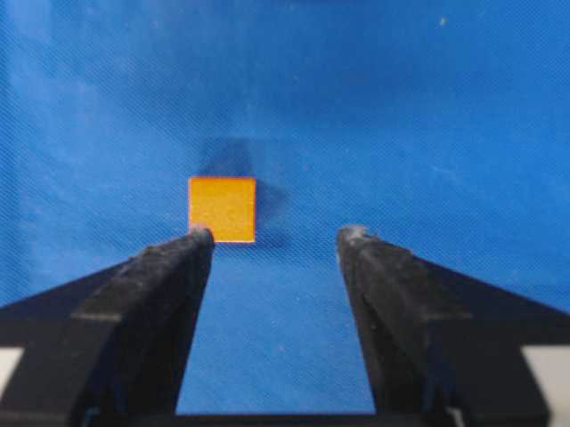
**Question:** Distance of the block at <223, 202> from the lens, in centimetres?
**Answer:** 21.9

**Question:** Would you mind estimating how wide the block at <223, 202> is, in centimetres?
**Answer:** 2.5

